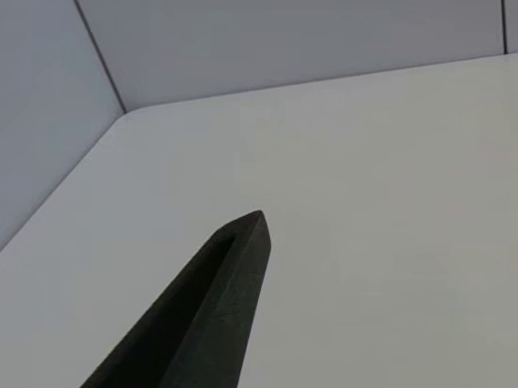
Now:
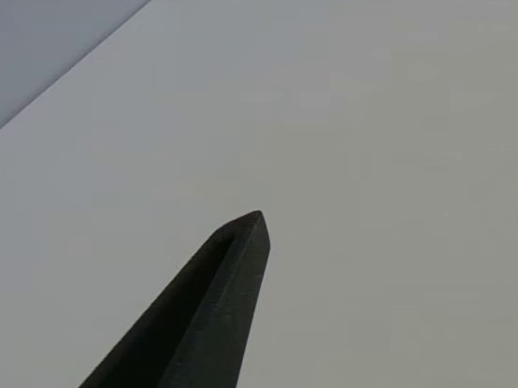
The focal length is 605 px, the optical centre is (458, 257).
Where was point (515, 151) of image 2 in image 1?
[468, 232]
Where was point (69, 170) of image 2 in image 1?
[45, 313]
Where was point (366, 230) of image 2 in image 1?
[334, 333]
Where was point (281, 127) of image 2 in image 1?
hidden
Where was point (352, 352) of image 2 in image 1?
out of view
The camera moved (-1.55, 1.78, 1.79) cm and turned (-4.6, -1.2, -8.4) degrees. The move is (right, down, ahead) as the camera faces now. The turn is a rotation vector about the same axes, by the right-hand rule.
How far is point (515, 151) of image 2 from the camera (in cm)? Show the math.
In image 1: (468, 232)
Lens distortion: small
Without the rotation = (468, 232) rotated by (4.6, 1.2, 8.4) degrees = (488, 186)
Parallax in y = 186 - 151 = 35 px
Pixels from centre = 186 - 257 = -71 px
Depth = (focal length * move down - pixels from centre * move ahead) / parallax = (605 * 1.78 - (-71) * 1.79) / 35 = (1076.9 - (-127.09)) / 35 = 1203.99 / 35 = 34.4 cm
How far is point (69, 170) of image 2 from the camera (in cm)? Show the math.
In image 1: (45, 313)
Lens distortion: small
Without the rotation = (45, 313) rotated by (4.6, 1.2, 8.4) degrees = (63, 205)
Parallax in y = 205 - 170 = 35 px
Pixels from centre = 205 - 257 = -52 px
Depth = (focal length * move down - pixels from centre * move ahead) / parallax = (605 * 1.78 - (-52) * 1.79) / 35 = (1076.9 - (-93.08)) / 35 = 1169.98 / 35 = 33.4 cm
